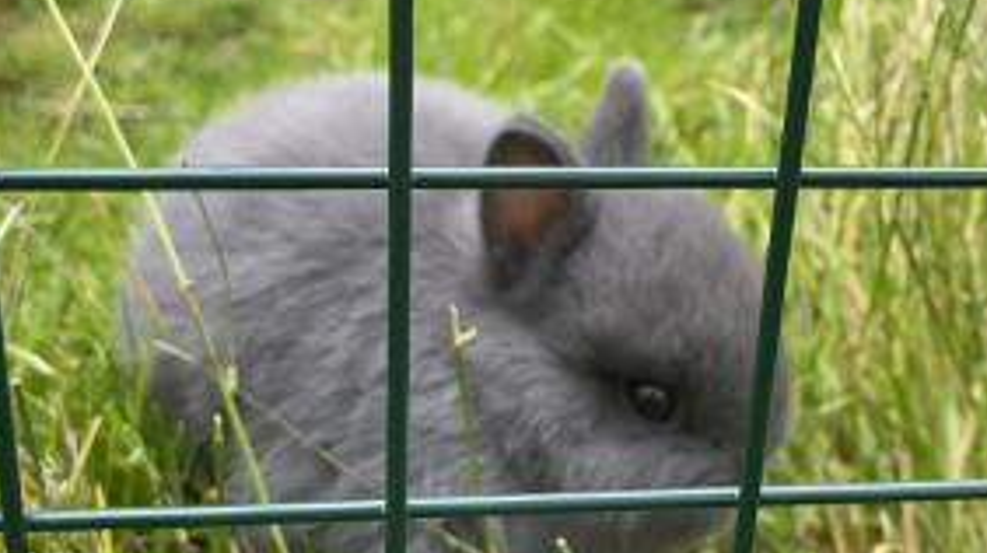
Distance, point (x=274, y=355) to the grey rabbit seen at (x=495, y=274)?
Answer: 5.5cm
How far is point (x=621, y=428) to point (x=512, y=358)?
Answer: 2.9cm
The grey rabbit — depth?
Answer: 58.8cm
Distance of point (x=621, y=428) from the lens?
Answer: 57.3cm
